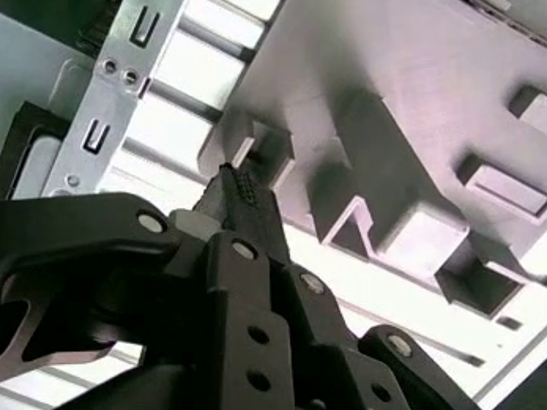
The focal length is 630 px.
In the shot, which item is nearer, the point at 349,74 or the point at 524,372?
the point at 349,74

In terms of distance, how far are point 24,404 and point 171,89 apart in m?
0.277

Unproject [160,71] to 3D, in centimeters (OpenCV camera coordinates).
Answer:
(-6.5, -7.6, 35.7)

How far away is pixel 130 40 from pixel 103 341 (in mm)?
104

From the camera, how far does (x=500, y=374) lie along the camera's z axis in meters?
0.486

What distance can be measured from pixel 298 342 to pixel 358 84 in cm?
27.3

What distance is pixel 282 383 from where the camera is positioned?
3.35 inches

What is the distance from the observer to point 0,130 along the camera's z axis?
201 millimetres

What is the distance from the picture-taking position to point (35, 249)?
3.55 inches

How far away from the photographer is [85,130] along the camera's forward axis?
0.626ft

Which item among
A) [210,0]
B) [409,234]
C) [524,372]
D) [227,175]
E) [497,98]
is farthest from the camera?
[524,372]

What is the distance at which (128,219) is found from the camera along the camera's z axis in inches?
4.36

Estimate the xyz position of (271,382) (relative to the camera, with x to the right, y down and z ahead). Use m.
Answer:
(0.000, 0.024, 0.084)

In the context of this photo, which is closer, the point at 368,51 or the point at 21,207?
the point at 21,207

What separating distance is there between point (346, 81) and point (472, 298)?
16.1 cm

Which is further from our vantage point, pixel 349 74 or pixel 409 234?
pixel 349 74

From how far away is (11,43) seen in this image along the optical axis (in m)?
0.189

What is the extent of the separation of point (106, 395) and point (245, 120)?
28.5 cm

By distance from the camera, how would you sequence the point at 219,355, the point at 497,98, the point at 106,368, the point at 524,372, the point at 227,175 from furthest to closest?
the point at 524,372 → the point at 106,368 → the point at 497,98 → the point at 227,175 → the point at 219,355

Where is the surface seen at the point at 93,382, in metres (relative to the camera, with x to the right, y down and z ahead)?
(-0.135, 0.134, 0.451)

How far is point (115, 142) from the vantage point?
7.63 inches

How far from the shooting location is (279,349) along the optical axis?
93 mm

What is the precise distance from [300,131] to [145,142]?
0.303ft
